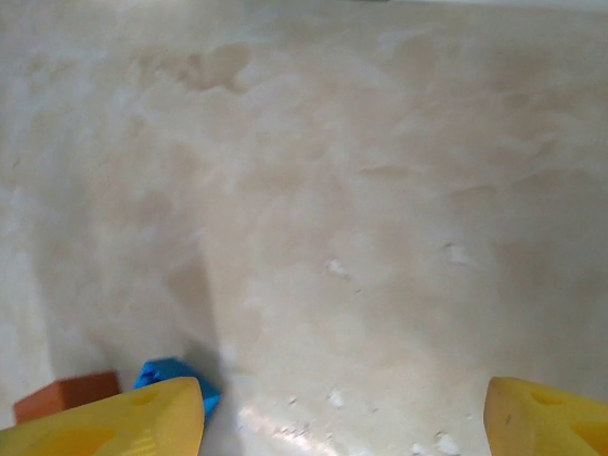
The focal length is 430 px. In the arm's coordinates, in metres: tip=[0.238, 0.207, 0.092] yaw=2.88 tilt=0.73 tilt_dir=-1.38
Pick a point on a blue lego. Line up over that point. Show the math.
Blue lego: at (169, 368)
Where the gripper would land: (418, 363)
Gap right in the image ≈ -0.109 m
Gap up in the image ≈ -0.004 m
Image right, in the arm's axes = (cos(yaw), sin(yaw)) = (cos(2.88), sin(2.88)) = (-0.966, 0.259)
Image up, in the arm's axes = (-sin(yaw), cos(yaw)) = (-0.259, -0.966)
Move = gap right · image right + gap up · image up = -0.109 · (-0.966, 0.259) + (-0.004) · (-0.259, -0.966) = (0.106, -0.024) m
New position = tip + move = (0.238, 0.207) + (0.106, -0.024) = (0.344, 0.183) m
Length of the move = √(0.106² + (-0.024)²) = 0.109 m
Lined up before the move (within 0.02 m)? 0.109 ≥ 0.02, so no
